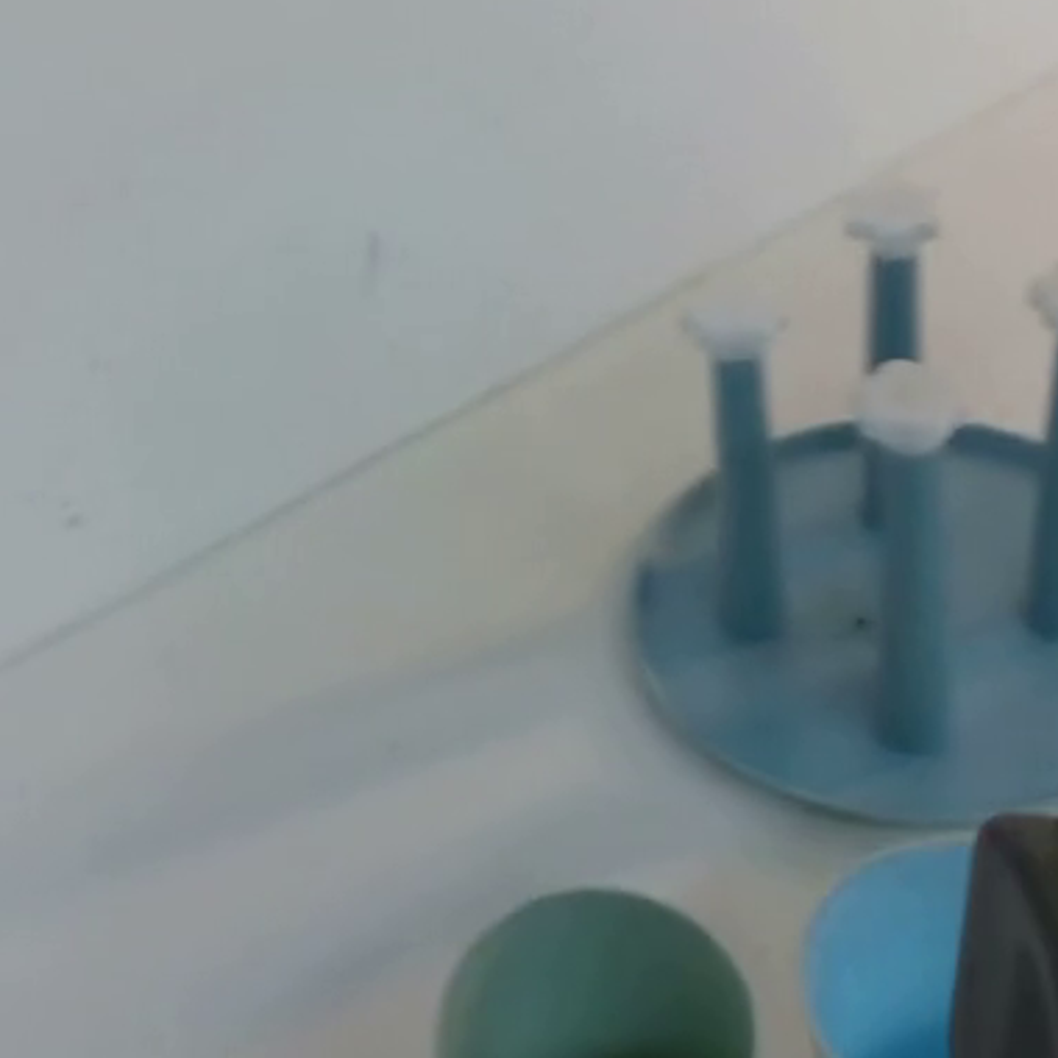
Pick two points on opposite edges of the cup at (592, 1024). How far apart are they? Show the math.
True span ~ 7.9 cm
Endpoints: (441, 1024), (753, 1024)
Span in pixels = 753 - 441 = 312 px
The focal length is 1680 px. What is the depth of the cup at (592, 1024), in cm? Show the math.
Distance = focal length * true span / span in pixels = 1680 * 7.9 / 312 = 42.5 cm
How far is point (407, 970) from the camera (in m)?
0.52
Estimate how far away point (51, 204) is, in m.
0.56
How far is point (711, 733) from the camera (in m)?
0.56
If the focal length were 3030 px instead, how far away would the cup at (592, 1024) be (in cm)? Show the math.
Distance = focal length * true span / span in pixels = 3030 * 7.9 / 312 = 76.7 cm
